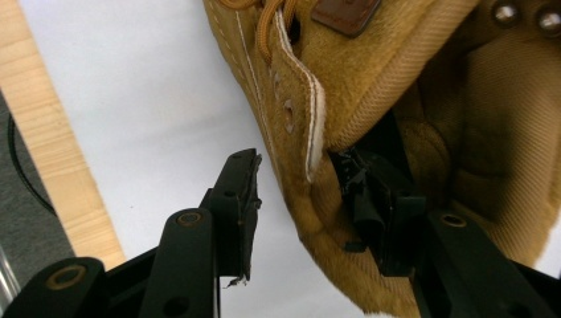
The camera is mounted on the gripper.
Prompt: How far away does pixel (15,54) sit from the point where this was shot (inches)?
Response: 8

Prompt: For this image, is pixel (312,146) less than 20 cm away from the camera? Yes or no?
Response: yes

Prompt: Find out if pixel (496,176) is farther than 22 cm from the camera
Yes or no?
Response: no

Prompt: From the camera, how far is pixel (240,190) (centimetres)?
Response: 8

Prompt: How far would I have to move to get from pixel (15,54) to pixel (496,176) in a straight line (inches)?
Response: 12

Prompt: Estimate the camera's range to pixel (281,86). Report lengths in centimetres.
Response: 9

